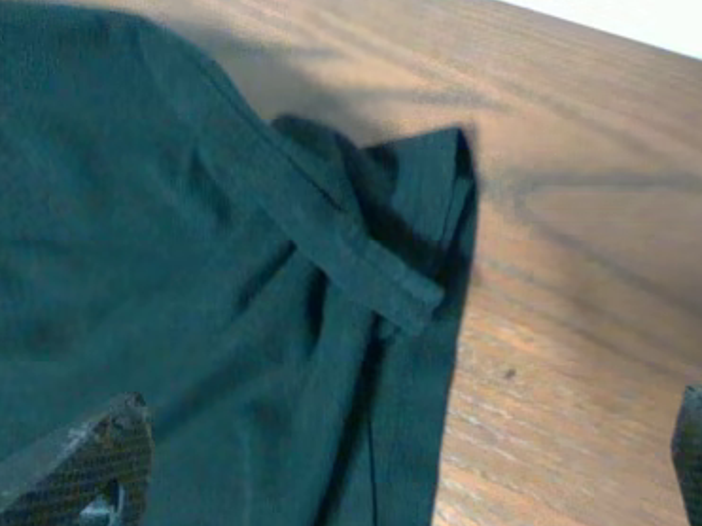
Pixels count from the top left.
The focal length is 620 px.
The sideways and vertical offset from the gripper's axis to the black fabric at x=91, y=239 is 15.5 cm to the left and 6.4 cm down.
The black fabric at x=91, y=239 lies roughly 25.6 cm from the fingertips.
